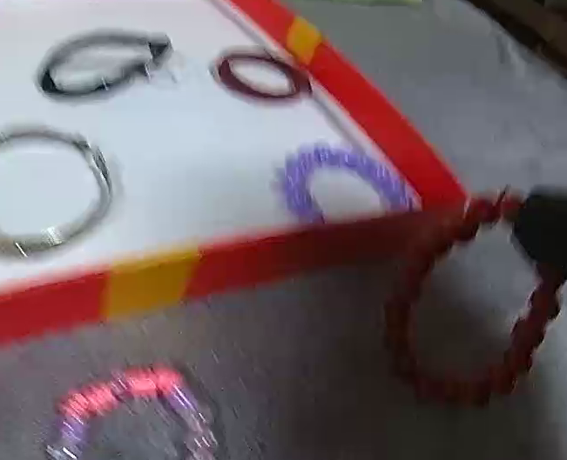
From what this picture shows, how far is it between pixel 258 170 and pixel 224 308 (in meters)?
0.072

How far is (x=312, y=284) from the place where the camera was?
0.189 m

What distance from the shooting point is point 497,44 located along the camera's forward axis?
50.6 centimetres

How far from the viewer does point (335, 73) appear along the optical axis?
270 millimetres

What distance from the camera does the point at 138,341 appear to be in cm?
15.4

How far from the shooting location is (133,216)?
0.185 meters

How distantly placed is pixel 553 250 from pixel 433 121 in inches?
8.56

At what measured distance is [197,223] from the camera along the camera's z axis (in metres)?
0.191

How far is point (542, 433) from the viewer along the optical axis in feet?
0.575

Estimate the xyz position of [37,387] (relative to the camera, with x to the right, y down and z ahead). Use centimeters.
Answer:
(-6.9, 4.3, 13.4)

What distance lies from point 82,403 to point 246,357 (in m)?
0.052

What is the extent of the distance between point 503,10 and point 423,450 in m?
0.853

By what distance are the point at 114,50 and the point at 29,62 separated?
0.151 feet

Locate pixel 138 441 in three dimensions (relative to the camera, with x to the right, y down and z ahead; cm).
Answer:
(-3.8, 5.6, 13.1)

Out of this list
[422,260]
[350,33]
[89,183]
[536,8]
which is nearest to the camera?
[422,260]

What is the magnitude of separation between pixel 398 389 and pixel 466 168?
0.166 metres

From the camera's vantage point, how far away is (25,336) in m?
0.141

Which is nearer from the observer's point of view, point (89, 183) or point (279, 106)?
point (89, 183)

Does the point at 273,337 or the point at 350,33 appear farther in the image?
the point at 350,33

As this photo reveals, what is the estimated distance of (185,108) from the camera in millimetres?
241

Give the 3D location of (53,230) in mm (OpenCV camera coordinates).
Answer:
(-78, -2, 172)

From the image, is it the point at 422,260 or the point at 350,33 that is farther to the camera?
the point at 350,33

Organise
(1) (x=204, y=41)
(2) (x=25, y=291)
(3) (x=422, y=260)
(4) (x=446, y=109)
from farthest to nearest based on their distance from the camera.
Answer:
(4) (x=446, y=109) > (1) (x=204, y=41) > (3) (x=422, y=260) > (2) (x=25, y=291)
